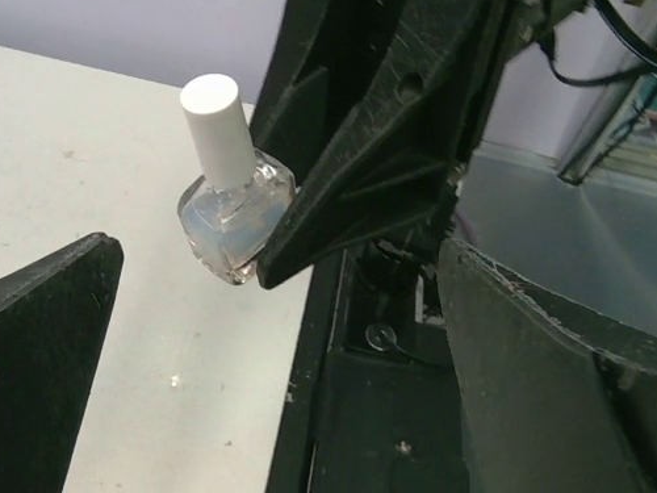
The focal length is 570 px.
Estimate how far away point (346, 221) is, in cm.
20.1
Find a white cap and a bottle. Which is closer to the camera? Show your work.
White cap: at (210, 105), depth ~ 14.5 cm
Bottle: at (234, 203), depth ~ 16.9 cm
Depths: 14.5 < 16.9
Closer to the camera: white cap
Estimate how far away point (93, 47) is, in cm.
85.7
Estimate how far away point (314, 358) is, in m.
0.54
